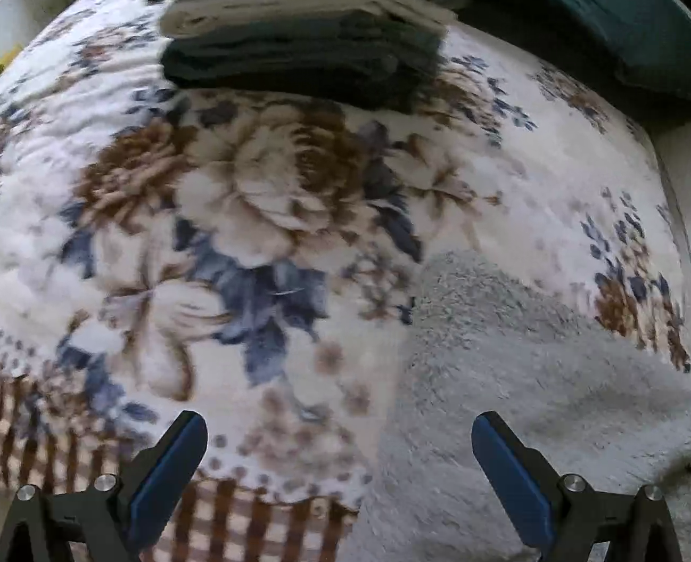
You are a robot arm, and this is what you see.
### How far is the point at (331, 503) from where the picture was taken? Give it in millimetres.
201 millimetres

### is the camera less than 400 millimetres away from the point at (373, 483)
yes

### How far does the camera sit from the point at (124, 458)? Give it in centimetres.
18.8 centimetres

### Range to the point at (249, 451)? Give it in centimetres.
20.6 centimetres

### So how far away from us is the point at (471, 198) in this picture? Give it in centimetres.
31.1 centimetres

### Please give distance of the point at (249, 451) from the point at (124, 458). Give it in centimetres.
11.1 centimetres

